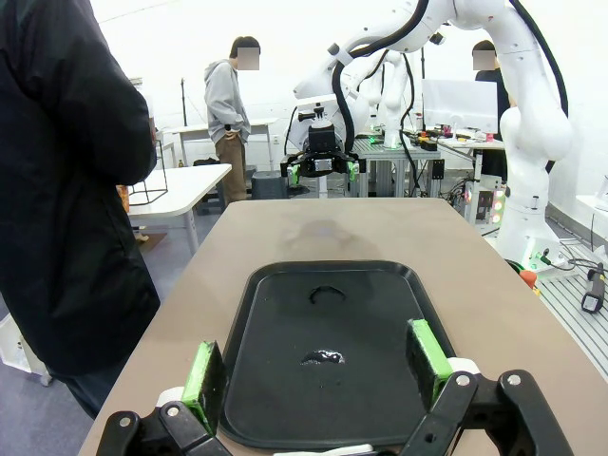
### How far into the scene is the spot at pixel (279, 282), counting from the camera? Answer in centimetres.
About 54.4 cm

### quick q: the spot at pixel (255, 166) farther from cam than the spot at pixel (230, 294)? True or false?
True

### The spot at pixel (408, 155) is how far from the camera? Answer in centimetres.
About 228.4 cm

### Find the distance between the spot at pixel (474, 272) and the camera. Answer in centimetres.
About 54.5 cm

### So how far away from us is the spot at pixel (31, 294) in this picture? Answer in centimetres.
About 35.9 cm

